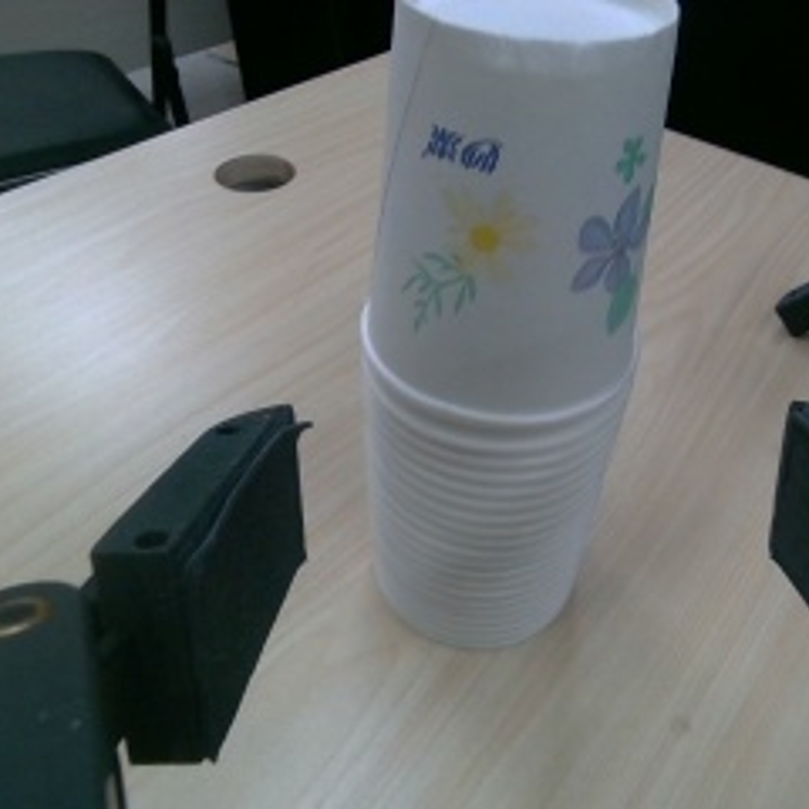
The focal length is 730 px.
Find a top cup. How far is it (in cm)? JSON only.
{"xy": [530, 82], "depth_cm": 12.7}
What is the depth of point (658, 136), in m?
0.15
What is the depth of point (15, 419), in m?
0.30
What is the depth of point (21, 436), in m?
0.29
